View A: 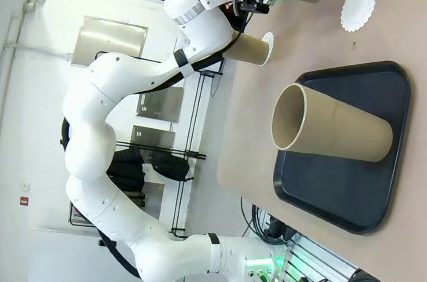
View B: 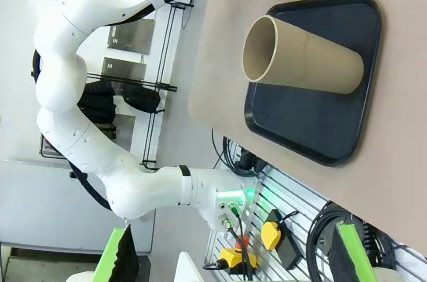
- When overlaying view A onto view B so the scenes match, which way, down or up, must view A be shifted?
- up
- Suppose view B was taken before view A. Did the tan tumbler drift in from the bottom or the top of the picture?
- the top
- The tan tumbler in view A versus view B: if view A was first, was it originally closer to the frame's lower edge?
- yes
